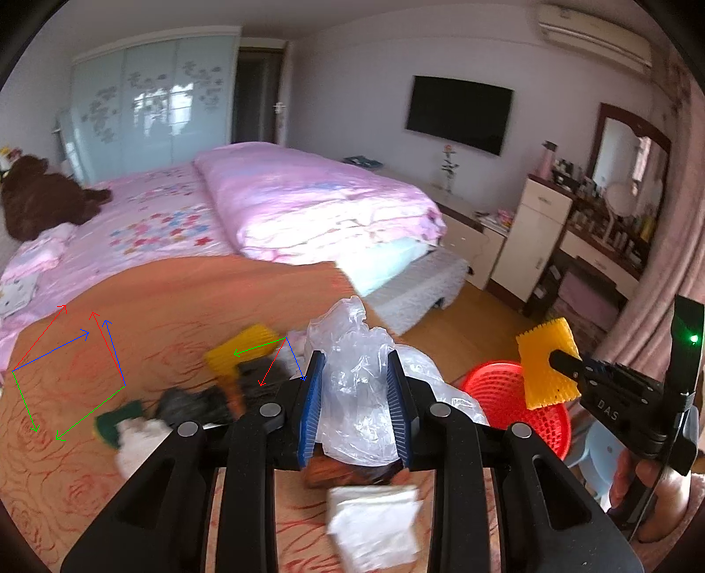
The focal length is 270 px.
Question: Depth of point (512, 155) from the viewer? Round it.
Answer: 5 ft, roughly.

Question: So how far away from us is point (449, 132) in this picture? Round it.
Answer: Around 6 ft.

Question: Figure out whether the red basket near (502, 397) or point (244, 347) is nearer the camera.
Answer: Point (244, 347), it seems.

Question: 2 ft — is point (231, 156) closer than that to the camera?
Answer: no

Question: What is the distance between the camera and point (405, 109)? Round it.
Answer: 6 ft or so.

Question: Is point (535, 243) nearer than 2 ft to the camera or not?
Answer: no

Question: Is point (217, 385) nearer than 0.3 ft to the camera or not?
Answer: no

